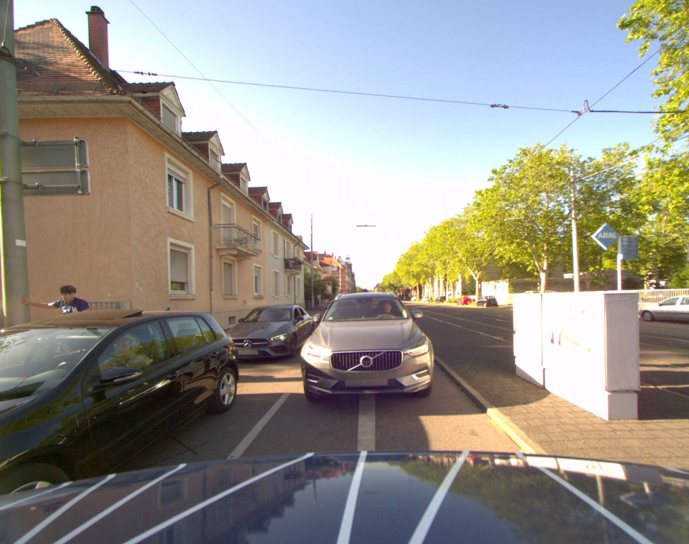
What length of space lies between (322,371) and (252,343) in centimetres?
407

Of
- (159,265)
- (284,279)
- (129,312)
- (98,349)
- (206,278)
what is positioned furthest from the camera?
(284,279)

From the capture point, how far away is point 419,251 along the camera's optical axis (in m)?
74.9

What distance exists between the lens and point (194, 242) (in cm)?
1341

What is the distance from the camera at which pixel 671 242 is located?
126 feet

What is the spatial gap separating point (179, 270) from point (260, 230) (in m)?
9.52

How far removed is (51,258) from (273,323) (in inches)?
272

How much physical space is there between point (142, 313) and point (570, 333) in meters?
11.4

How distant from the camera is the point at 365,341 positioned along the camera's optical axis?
4283 millimetres

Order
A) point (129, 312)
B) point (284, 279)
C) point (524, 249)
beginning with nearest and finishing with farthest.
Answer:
point (129, 312)
point (284, 279)
point (524, 249)

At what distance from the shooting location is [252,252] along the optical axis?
16991 millimetres

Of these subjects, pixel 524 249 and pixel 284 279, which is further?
pixel 524 249

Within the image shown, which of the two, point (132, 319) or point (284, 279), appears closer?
point (132, 319)

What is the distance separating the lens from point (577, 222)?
29443 mm

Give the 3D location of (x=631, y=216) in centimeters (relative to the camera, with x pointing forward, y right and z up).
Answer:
(2278, 2272, 436)

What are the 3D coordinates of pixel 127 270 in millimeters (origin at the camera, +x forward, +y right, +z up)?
(9749, -6580, 5)

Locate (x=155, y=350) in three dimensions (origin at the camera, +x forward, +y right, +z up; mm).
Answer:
(3290, -1999, -846)

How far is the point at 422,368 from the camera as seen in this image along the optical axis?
3788 millimetres

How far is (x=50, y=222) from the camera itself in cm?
1002

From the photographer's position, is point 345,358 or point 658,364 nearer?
point 345,358

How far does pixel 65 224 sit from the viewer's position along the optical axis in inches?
392

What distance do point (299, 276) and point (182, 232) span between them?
20.1 meters

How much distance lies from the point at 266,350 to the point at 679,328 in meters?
17.3
